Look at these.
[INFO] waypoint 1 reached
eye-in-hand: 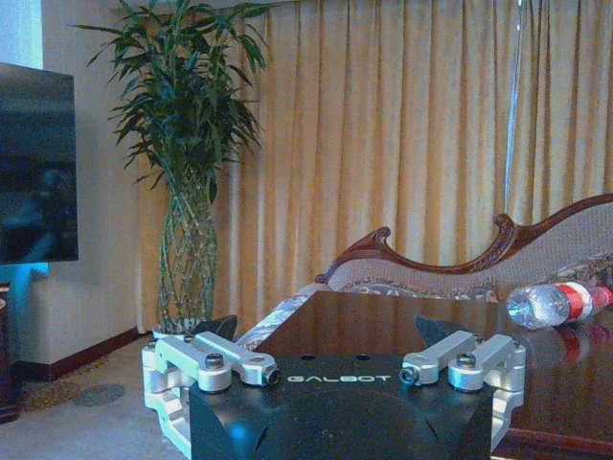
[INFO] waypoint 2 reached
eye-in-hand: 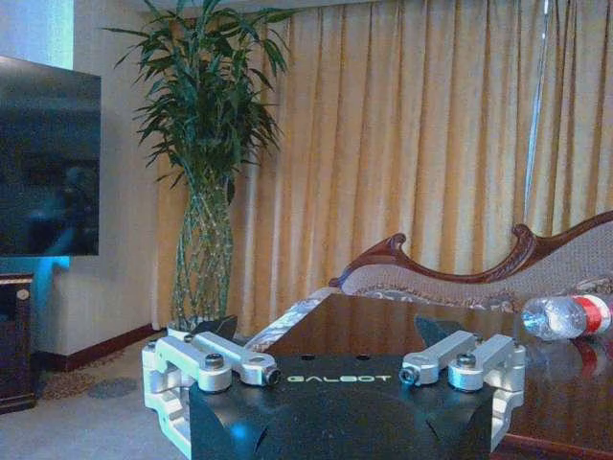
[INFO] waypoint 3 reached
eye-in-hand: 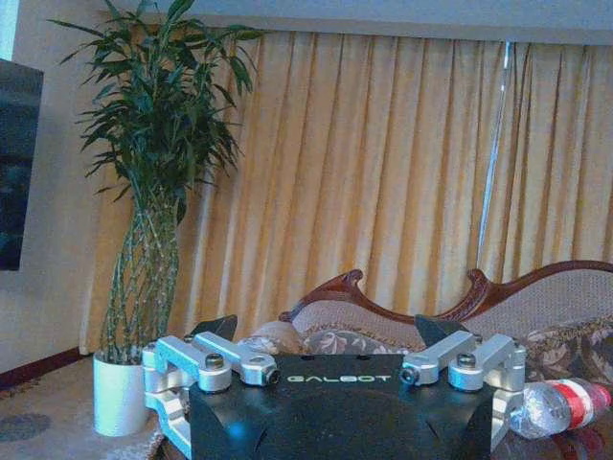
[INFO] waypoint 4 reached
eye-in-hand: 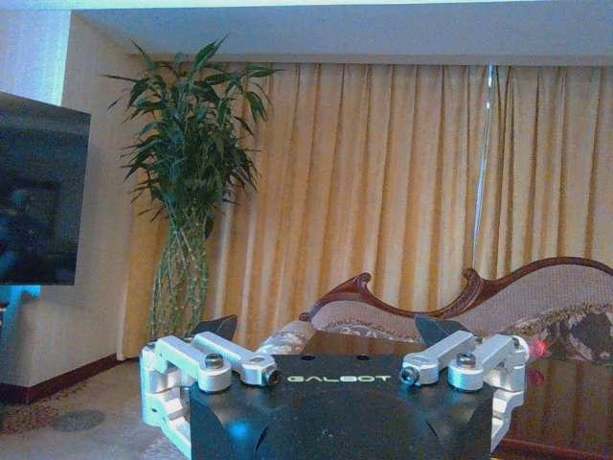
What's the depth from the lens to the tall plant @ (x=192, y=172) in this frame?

approx. 2.05 meters

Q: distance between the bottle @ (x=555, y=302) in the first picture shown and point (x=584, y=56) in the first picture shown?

approx. 2.32 meters

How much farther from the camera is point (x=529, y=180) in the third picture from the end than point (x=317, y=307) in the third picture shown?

0.38 meters

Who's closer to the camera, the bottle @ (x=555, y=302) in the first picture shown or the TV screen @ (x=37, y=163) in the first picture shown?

the bottle

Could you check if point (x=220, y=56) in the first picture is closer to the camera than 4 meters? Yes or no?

yes

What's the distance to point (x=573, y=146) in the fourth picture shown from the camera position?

approx. 2.48 meters

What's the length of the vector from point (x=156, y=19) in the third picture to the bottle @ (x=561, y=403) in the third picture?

approx. 2.82 meters

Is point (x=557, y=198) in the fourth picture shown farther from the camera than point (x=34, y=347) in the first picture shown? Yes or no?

yes

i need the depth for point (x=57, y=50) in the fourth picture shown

approx. 2.20 meters

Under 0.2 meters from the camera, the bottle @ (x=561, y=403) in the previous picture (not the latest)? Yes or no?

no

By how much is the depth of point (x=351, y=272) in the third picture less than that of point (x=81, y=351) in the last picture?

0.64 meters

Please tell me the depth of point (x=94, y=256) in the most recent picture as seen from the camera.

approx. 2.54 meters

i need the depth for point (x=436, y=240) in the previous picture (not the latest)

approx. 2.29 meters

